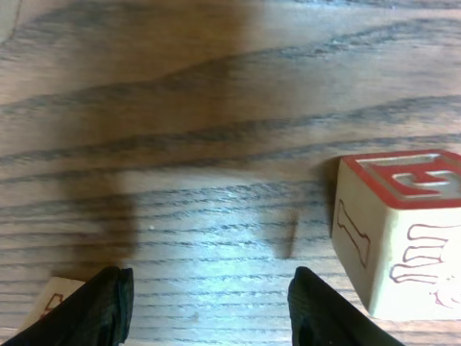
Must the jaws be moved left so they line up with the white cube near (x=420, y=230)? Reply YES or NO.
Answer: NO
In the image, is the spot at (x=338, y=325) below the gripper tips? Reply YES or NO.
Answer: YES
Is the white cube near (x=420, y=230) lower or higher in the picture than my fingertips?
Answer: higher
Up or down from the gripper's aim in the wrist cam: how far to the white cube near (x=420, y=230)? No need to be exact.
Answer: up by 3 centimeters
